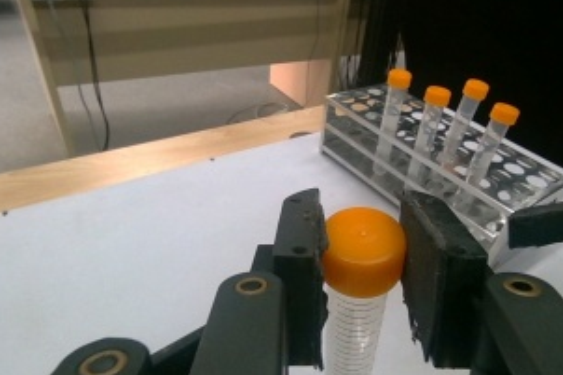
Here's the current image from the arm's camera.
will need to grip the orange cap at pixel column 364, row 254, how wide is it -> About 1.7 cm
